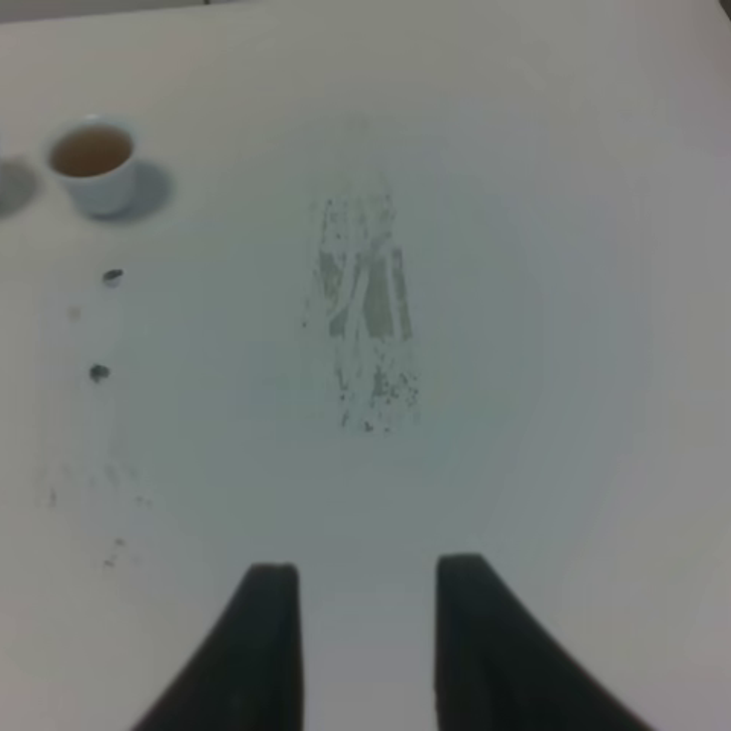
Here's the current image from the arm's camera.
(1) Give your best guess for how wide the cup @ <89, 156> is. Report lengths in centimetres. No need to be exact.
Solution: Approximately 5 centimetres.
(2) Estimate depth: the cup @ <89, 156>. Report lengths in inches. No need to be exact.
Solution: Approximately 21 inches.
